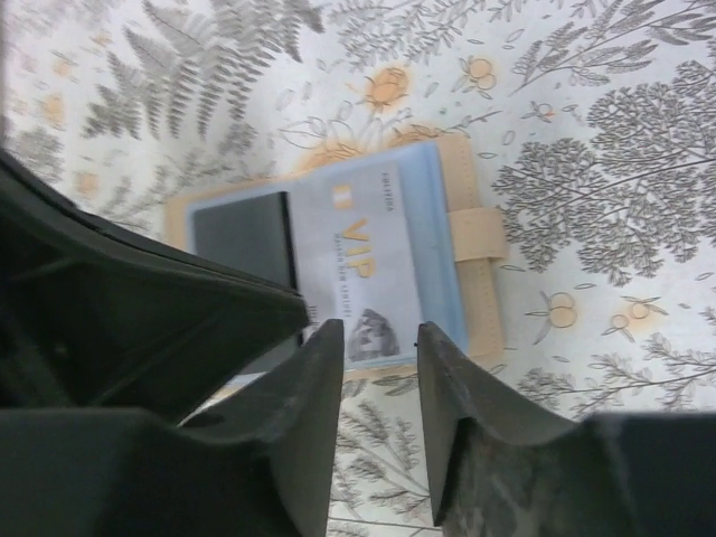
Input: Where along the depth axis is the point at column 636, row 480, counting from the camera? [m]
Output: Maybe 0.029 m.
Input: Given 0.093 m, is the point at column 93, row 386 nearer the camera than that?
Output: No.
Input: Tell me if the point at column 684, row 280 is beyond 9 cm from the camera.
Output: Yes.
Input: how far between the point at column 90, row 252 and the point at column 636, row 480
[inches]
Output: The distance is about 4.9 in.
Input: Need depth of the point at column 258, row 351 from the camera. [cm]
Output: I'd say 17.4 cm.
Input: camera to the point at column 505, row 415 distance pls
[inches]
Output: The point at column 505, row 415 sits about 3.0 in away.
